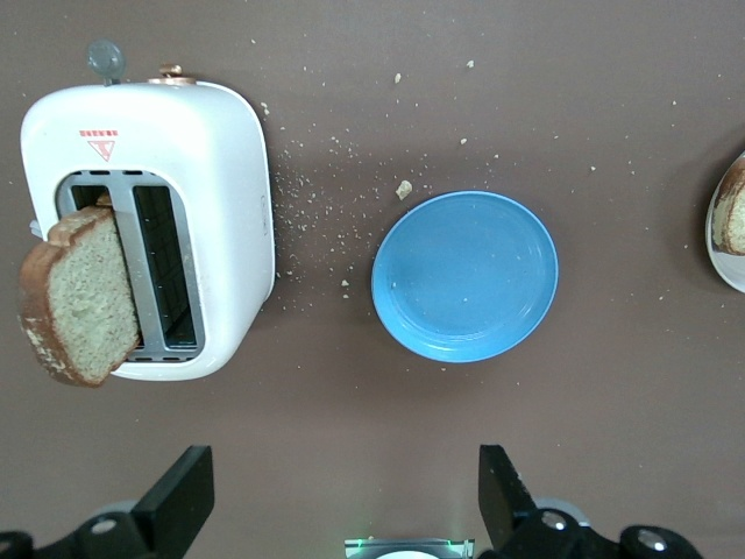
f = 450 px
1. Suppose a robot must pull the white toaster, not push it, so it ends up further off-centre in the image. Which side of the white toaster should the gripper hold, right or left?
left
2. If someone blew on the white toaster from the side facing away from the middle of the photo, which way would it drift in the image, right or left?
right
